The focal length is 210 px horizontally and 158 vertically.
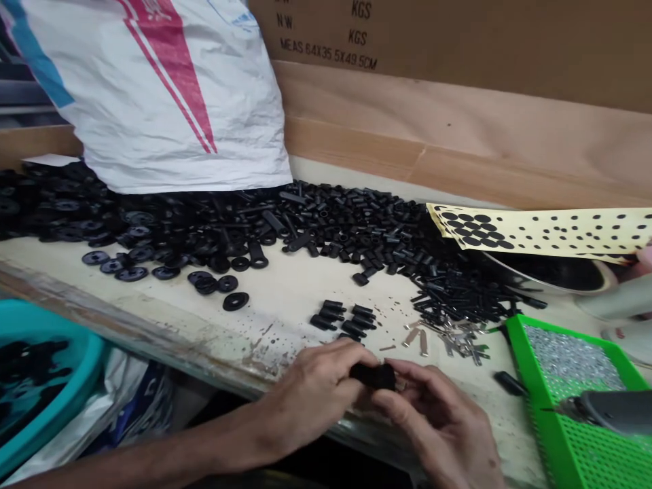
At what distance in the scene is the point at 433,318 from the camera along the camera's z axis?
350 millimetres

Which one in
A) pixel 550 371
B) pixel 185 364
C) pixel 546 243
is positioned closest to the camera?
pixel 185 364

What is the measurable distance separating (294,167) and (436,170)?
38.9 cm

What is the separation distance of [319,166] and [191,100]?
0.339 meters

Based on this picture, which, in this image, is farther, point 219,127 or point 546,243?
point 546,243

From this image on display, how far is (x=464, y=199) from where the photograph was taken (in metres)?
0.544

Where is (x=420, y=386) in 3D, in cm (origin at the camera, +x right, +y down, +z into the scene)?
(9.1, 18.2, 20.5)

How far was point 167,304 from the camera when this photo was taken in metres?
0.312

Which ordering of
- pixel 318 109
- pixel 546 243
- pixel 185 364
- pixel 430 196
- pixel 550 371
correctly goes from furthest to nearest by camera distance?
pixel 430 196 > pixel 318 109 > pixel 546 243 > pixel 550 371 > pixel 185 364

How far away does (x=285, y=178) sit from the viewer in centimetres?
52.9

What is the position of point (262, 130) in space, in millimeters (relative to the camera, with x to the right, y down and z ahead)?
(-126, -301, 422)

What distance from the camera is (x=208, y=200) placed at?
452mm

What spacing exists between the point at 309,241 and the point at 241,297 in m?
0.195

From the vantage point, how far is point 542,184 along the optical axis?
46.7cm

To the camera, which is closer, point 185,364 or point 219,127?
point 185,364

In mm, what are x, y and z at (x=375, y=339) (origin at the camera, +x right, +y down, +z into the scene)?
(72, 184, 309)

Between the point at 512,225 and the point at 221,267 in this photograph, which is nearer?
the point at 221,267

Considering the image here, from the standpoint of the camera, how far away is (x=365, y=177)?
586 millimetres

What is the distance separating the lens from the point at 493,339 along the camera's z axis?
33.5 cm

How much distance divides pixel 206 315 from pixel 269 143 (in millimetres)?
443

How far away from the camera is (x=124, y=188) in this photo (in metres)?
0.379

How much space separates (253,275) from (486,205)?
60.7 centimetres

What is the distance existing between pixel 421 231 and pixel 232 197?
1.544 ft
